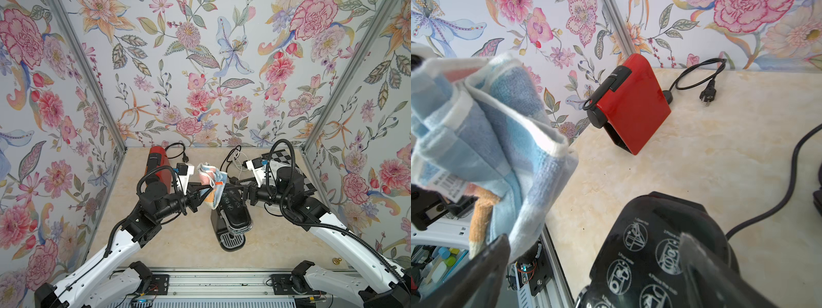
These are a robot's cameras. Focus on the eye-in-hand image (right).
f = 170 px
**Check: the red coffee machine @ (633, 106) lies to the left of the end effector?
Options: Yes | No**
No

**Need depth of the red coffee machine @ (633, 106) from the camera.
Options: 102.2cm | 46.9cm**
46.9cm

